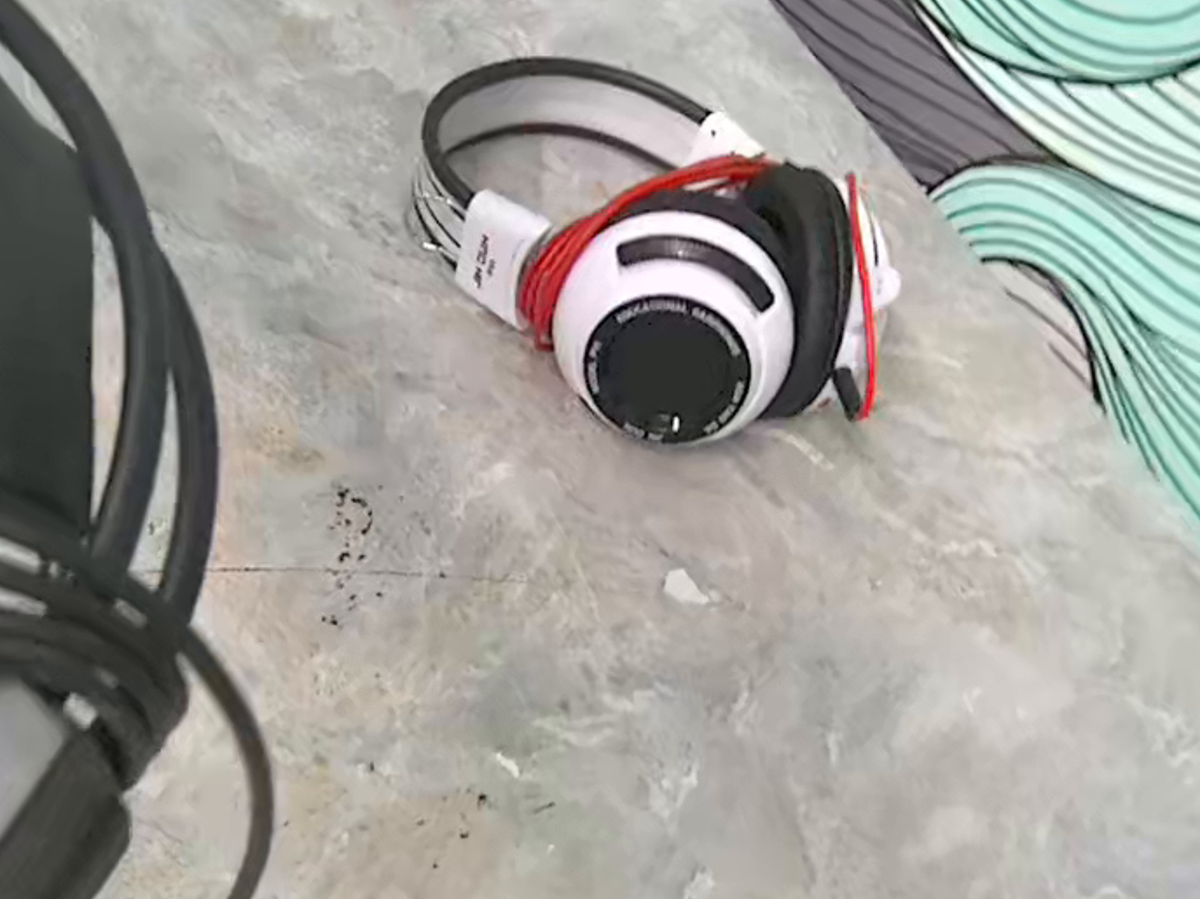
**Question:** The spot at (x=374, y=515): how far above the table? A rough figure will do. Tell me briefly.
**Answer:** It's 0.00 meters up.

